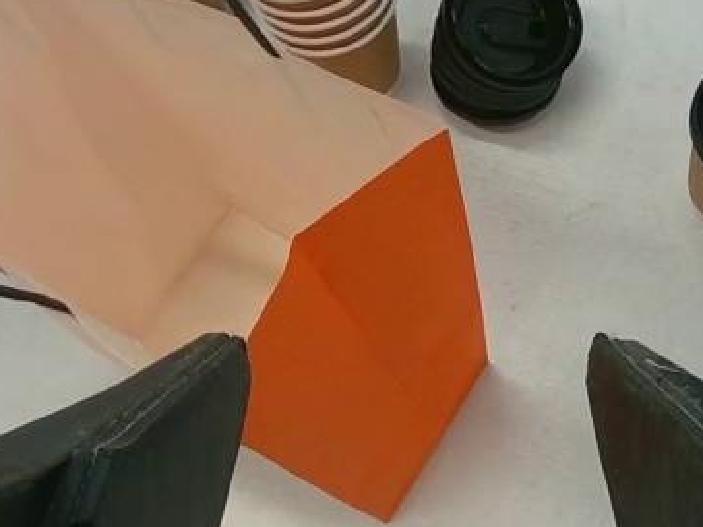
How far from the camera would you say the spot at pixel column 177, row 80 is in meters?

0.339 m

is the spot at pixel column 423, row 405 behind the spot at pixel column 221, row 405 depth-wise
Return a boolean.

true

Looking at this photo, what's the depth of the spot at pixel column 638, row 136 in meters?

0.486 m

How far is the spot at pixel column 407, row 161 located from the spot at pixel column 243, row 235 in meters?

0.311 m

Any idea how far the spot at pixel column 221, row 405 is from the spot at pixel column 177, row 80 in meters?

0.233 m

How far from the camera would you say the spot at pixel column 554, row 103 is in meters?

0.508 m

